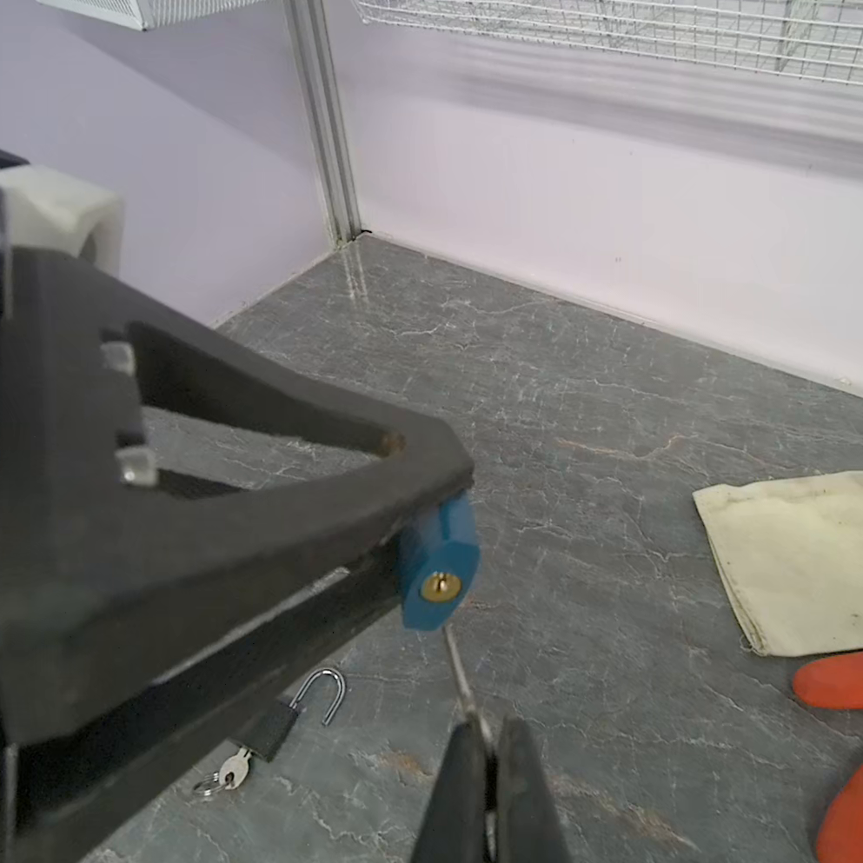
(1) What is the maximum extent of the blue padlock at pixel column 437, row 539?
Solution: 24 mm
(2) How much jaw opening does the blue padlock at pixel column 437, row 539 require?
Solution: 16 mm
